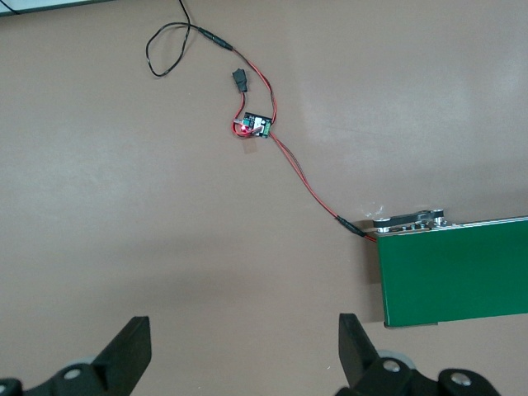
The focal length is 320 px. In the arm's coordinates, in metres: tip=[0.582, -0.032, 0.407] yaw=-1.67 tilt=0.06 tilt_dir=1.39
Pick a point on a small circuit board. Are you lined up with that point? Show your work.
Small circuit board: pixel (256, 123)
Spot straight below the gripper: (274, 216)
Offset right in the image ~ -0.029 m
Offset up in the image ~ 0.166 m
Image right, in the arm's axes = (cos(yaw), sin(yaw)) = (cos(-1.67), sin(-1.67)) = (-0.099, -0.995)
Image up, in the arm's axes = (-sin(yaw), cos(yaw)) = (0.995, -0.099)
Move = offset right * image right + offset up * image up = -0.029 * (-0.099, -0.995) + 0.166 * (0.995, -0.099) = (0.168, 0.012) m
New position = tip + move = (0.582, -0.032) + (0.168, 0.012) = (0.750, -0.020) m
Distance to move = sqrt(0.168**2 + 0.012**2) = 0.168 m
Lined up (within 0.02 m)? 0.168 >= 0.02, so no
